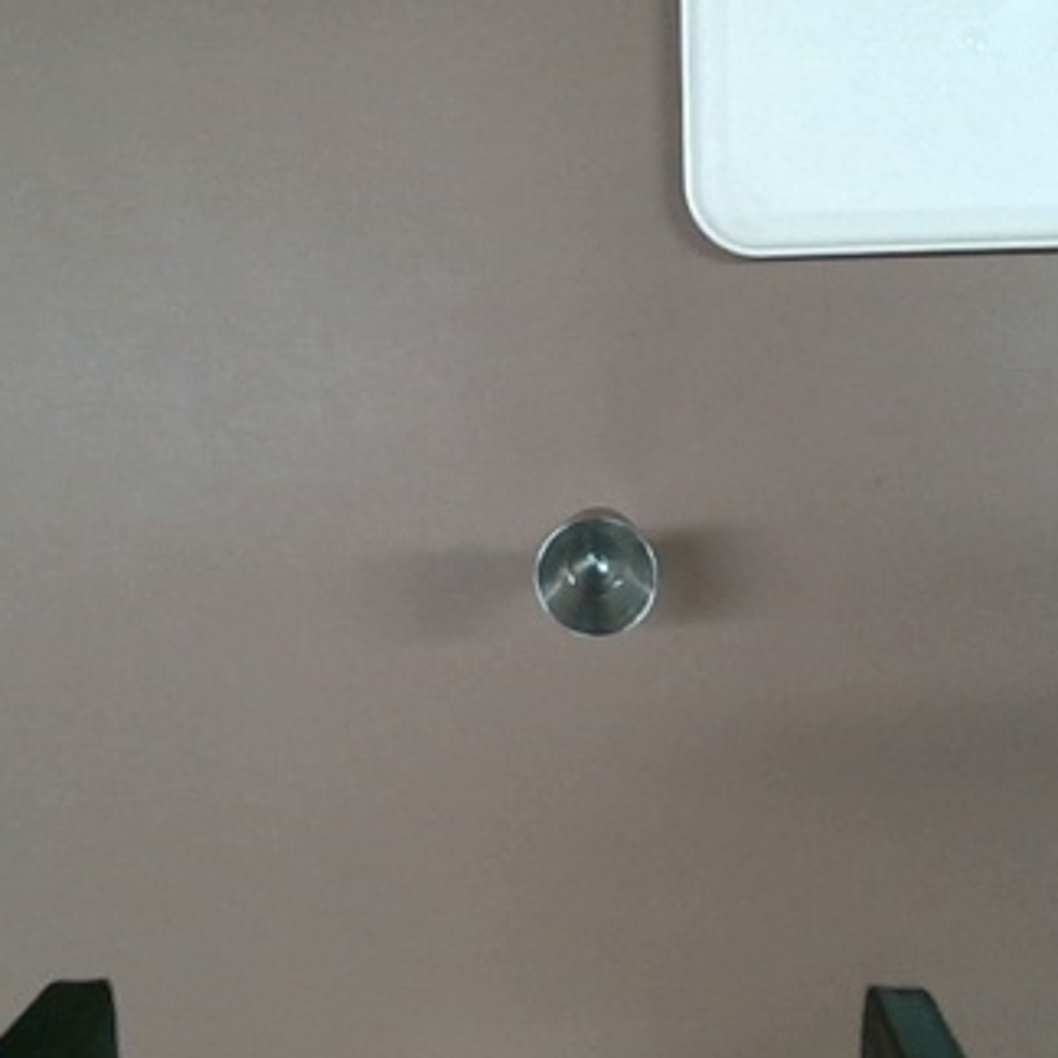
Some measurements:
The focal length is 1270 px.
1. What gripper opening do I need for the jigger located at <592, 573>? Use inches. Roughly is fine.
about 2 inches
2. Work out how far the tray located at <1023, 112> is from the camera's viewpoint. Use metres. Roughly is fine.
about 0.58 metres
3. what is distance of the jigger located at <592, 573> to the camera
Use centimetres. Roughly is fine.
about 60 centimetres
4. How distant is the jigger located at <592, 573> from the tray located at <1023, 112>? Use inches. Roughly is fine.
about 11 inches
